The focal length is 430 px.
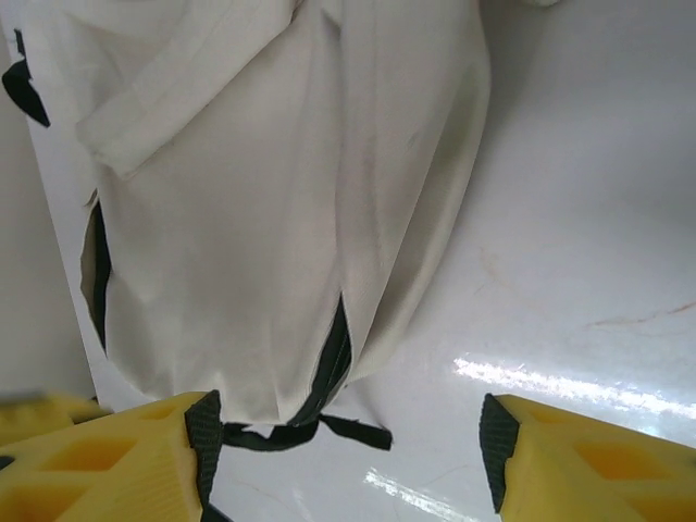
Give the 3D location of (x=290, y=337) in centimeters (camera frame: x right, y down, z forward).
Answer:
(-2.4, 3.3, 18.3)

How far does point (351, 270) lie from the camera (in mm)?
140

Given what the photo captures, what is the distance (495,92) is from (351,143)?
0.178 ft

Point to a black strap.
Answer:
(291,434)

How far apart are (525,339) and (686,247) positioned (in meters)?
0.058

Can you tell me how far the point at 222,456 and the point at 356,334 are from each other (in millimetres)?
273

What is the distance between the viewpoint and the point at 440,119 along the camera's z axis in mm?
128

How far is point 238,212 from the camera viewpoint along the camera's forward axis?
24.0 centimetres

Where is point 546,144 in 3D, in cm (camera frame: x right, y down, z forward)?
(6.5, -3.8, 13.8)

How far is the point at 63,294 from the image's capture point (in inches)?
24.58

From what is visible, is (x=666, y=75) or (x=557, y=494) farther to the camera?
(x=666, y=75)

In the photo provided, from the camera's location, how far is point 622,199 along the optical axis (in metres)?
0.127

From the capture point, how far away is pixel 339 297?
5.82 inches

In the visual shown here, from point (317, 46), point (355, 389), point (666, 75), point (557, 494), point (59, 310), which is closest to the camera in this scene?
point (557, 494)

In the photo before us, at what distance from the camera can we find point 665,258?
0.123 meters

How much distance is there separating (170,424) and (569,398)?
5.32 inches

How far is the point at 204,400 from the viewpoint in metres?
0.085

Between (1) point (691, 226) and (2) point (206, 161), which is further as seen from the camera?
(2) point (206, 161)
